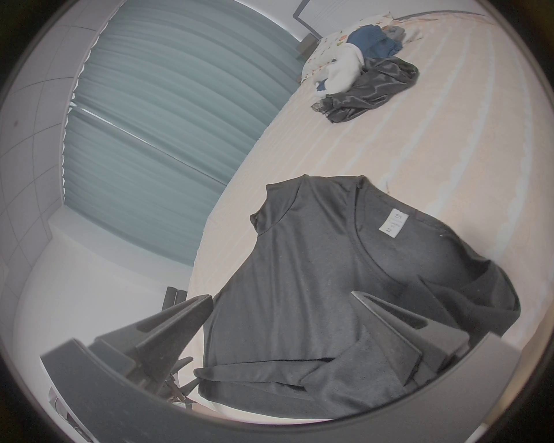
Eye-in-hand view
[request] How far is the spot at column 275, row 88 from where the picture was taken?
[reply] 1167 mm
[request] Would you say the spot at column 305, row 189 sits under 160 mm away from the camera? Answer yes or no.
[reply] no
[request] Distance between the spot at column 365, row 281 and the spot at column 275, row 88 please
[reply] 1710 mm
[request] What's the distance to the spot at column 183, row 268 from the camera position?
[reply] 2286 mm
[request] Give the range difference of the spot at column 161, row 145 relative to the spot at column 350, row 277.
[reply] 1073 mm
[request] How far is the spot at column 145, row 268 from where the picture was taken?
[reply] 1809 mm
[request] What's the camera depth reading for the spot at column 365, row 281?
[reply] 141 mm
